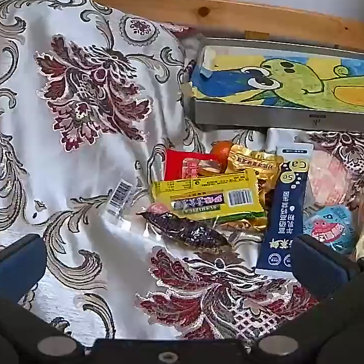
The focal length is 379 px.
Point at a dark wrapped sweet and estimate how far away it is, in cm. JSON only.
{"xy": [190, 229], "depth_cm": 35.2}
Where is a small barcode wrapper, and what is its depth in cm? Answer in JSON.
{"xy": [120, 197], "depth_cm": 37.4}
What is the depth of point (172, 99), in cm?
52.5
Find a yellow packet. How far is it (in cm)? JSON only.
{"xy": [209, 197], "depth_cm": 38.1}
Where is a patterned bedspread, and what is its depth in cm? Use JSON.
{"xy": [2, 121], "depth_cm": 39.1}
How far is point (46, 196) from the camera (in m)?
0.367
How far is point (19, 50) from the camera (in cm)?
44.0
